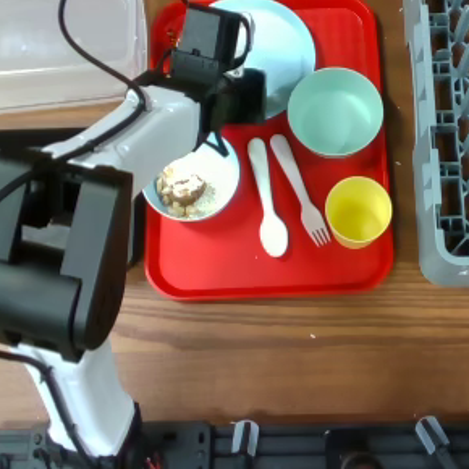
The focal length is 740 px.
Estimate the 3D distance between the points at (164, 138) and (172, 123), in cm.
1.7
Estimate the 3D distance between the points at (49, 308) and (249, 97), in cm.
42.4
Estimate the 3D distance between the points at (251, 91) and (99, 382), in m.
0.379
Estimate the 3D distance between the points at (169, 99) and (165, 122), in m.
0.042
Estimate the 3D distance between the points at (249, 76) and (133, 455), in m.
0.419
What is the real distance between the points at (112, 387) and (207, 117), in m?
0.255
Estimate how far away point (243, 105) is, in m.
0.856
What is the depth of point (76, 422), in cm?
61.3
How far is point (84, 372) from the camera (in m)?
0.556
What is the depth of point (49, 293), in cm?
48.2
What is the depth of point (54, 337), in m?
0.487
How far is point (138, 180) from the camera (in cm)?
56.9
